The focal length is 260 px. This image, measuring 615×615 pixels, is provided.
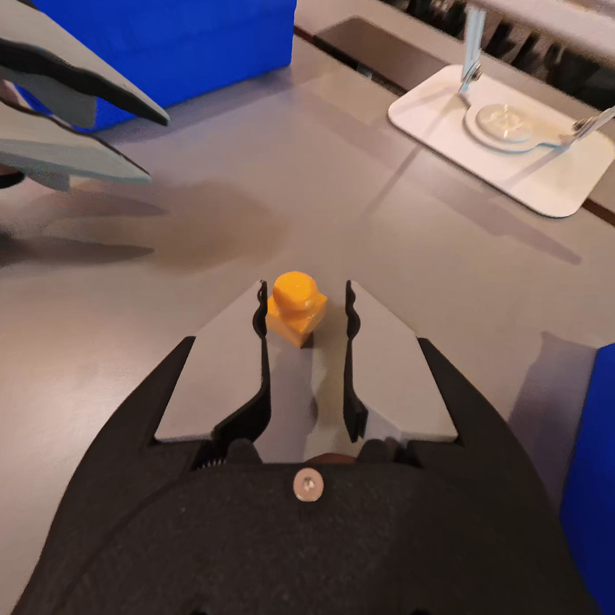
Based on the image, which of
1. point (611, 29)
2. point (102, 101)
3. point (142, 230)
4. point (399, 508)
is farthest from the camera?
point (102, 101)

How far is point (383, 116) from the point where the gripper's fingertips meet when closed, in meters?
0.275

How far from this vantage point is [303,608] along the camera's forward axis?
1.44 inches

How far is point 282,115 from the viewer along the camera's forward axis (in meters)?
0.297

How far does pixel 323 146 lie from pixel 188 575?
1.067ft

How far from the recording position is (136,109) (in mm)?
152

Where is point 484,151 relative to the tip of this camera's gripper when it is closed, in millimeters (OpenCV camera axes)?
(194, -155, 129)

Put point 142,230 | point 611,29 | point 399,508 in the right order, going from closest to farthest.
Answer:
point 399,508 < point 611,29 < point 142,230

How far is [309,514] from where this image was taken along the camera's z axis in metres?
0.046

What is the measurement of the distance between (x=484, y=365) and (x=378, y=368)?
0.162 meters

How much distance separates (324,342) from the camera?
19.7cm

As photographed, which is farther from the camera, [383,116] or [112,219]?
[383,116]

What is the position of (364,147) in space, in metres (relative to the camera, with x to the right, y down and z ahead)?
(0.063, -0.175, 0.282)

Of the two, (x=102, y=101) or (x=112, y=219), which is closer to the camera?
(x=112, y=219)

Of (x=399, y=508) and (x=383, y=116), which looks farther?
(x=383, y=116)

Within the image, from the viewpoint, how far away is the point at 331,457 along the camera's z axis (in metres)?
0.166

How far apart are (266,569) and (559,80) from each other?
1.702 meters

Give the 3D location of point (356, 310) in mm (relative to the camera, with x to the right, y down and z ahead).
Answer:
(21, 1, 107)

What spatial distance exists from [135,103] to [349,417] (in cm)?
20.0

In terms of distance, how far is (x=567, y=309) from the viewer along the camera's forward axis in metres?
0.216

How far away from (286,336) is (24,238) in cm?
24.3

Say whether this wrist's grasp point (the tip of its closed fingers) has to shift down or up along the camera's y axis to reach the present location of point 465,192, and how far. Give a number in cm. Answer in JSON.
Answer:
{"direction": "up", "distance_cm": 10.2}

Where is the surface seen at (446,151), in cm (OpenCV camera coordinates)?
(15.1, -16.8, 27.9)

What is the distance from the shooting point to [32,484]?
155 mm

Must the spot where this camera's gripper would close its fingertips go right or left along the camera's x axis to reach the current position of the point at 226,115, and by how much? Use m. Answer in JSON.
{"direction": "left", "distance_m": 0.092}

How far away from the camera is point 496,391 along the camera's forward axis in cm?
18.8

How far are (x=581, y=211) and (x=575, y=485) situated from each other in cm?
25.4
